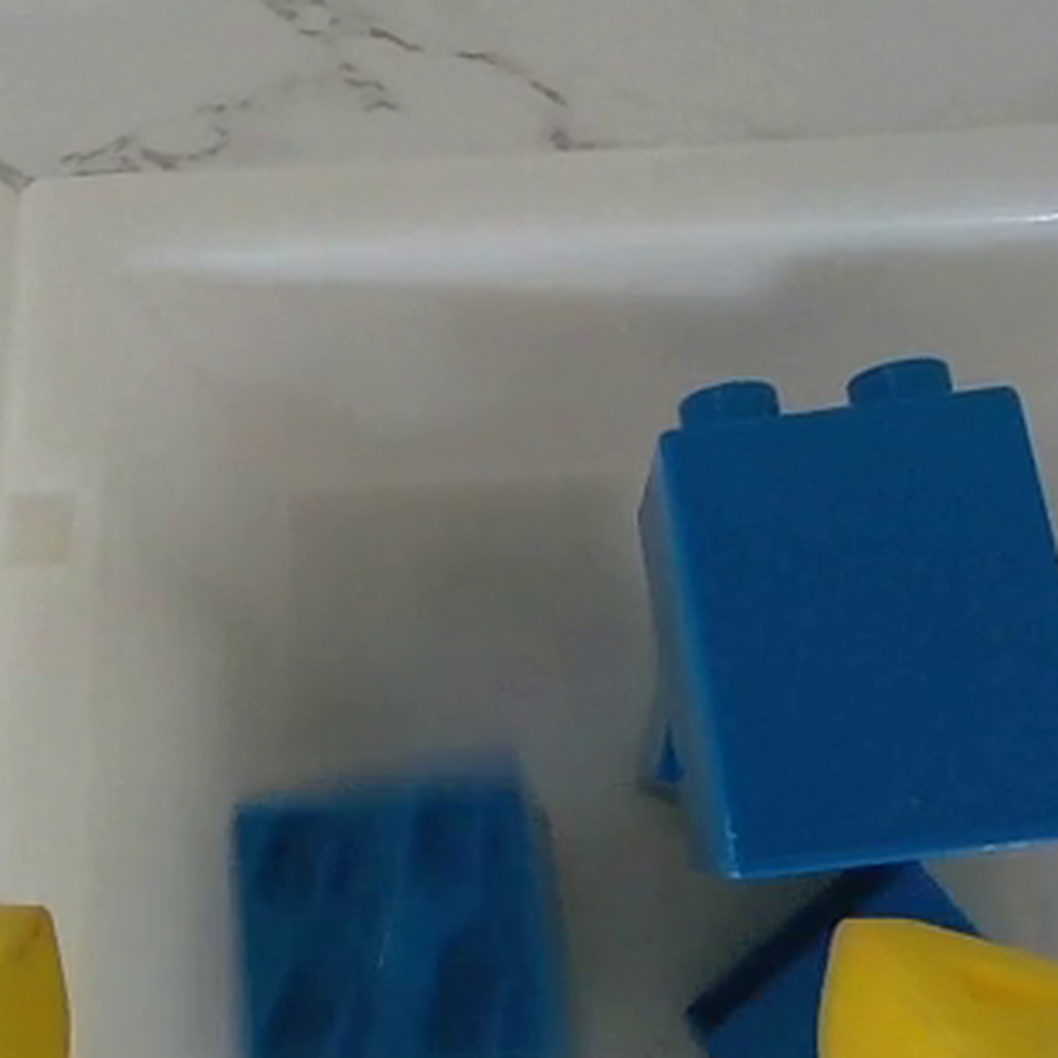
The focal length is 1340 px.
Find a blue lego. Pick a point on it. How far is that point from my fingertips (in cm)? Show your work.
Where the fingertips would meet: at (445, 983), depth ≈ 9.3 cm
Blue lego: at (869, 669), depth ≈ 11.1 cm
Ahead = object depth - fingertip depth = 11.1 - 9.3 = 1.8 cm
Right of the fingertips ≈ 3.5 cm
Down from the fingertips ≈ -1.9 cm
Distance = sqrt(ahead^2 + right^2 + down^2) = sqrt(1.8^2 + 3.5^2 + (-1.9)^2) = 4.4 cm
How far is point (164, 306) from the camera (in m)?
0.127
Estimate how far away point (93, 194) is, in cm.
12.8
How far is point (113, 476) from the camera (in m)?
0.121
